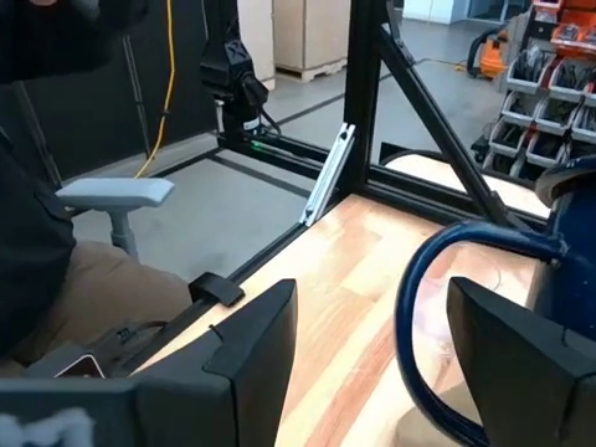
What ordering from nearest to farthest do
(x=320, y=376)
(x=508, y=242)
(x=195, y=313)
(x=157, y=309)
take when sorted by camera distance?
(x=508, y=242)
(x=320, y=376)
(x=195, y=313)
(x=157, y=309)

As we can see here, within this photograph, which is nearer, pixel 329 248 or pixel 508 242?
pixel 508 242

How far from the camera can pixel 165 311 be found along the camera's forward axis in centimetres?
69.2

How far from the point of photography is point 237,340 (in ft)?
0.232

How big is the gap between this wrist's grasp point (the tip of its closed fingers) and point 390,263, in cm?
35.7

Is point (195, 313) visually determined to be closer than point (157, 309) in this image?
Yes

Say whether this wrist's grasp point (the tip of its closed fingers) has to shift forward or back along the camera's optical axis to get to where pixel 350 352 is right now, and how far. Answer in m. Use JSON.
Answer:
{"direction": "forward", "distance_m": 0.251}

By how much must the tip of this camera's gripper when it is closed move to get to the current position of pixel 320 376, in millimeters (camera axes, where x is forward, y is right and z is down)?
(231, 0, 111)

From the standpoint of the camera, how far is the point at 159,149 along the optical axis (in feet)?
8.456

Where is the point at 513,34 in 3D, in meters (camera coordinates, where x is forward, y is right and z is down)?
(1.780, 0.998, -0.878)

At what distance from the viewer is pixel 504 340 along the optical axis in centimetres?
7.3

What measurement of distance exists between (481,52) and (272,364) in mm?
4250

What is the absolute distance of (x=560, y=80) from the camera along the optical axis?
1.582m

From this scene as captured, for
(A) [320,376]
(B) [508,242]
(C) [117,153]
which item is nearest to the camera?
(B) [508,242]

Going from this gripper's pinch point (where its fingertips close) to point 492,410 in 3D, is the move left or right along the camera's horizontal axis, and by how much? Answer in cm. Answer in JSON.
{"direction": "right", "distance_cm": 2.0}

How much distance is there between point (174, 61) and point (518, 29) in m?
1.822

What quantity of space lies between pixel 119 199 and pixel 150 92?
1700mm

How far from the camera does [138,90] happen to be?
2.266m

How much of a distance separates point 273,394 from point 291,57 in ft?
12.707

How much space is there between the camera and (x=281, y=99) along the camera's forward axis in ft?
10.974

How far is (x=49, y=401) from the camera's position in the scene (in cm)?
3.7

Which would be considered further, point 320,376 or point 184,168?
point 184,168

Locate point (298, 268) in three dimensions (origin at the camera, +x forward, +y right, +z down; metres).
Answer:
(0.452, 0.002, 0.051)

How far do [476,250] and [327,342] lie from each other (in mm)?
225

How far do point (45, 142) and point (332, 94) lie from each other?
2.192 m

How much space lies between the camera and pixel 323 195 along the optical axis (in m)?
0.529

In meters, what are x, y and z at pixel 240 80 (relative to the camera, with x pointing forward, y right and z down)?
(0.607, -0.084, -0.212)
